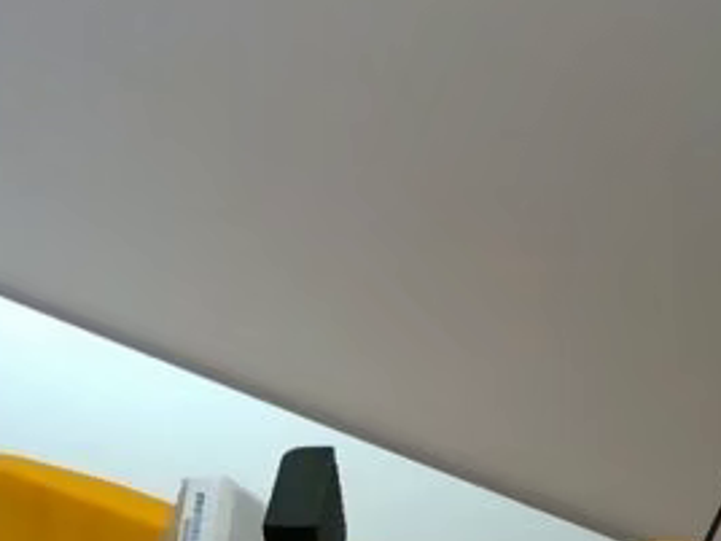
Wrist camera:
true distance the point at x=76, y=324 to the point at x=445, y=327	23 centimetres.
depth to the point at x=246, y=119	54 centimetres.
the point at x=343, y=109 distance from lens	52 centimetres.
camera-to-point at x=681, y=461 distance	53 centimetres.
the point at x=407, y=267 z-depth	54 centimetres.
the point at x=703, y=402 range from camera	51 centimetres.
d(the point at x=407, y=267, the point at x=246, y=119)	11 centimetres.
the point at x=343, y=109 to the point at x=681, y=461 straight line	25 centimetres.
